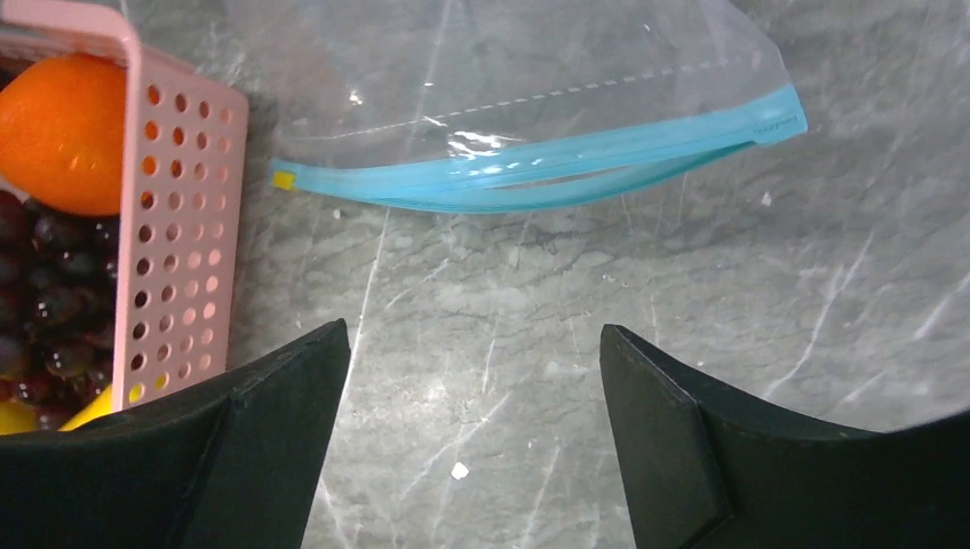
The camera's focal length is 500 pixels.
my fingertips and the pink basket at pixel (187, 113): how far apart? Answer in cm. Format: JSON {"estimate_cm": 18.2}
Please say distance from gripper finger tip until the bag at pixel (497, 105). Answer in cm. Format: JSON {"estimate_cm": 15.1}
